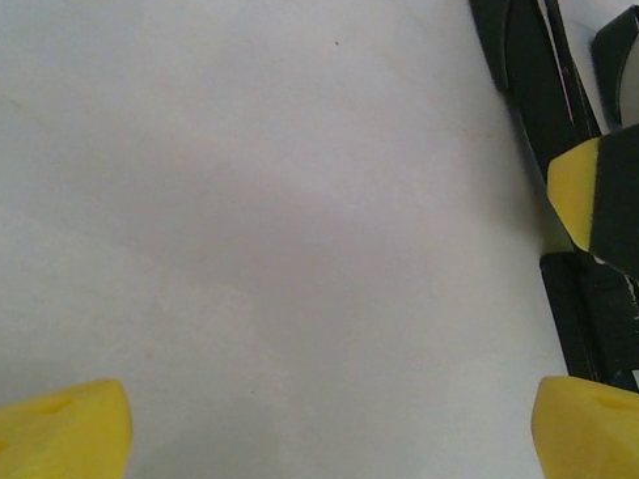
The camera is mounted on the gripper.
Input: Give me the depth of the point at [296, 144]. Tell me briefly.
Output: Depth: 160 millimetres.
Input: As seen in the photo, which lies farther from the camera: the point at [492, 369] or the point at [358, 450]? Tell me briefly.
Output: The point at [492, 369] is farther.
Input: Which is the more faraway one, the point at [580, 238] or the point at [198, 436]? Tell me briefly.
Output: The point at [580, 238] sits farther back.
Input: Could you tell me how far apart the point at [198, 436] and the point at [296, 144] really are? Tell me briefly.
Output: Looks like 87 millimetres.
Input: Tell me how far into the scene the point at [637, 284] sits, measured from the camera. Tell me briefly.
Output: Looks like 175 millimetres.
